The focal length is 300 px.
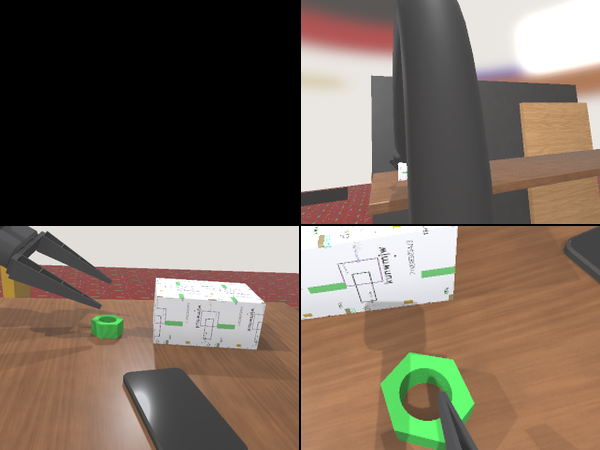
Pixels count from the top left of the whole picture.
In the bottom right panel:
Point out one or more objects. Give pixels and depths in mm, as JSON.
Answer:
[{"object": "nut", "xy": [416, 375], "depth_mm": 166}]

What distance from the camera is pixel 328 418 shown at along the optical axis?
16.5cm

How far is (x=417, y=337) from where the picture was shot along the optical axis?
0.191 m

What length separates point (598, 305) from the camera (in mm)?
208

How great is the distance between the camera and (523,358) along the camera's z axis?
0.188 m

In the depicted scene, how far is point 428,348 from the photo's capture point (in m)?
0.188
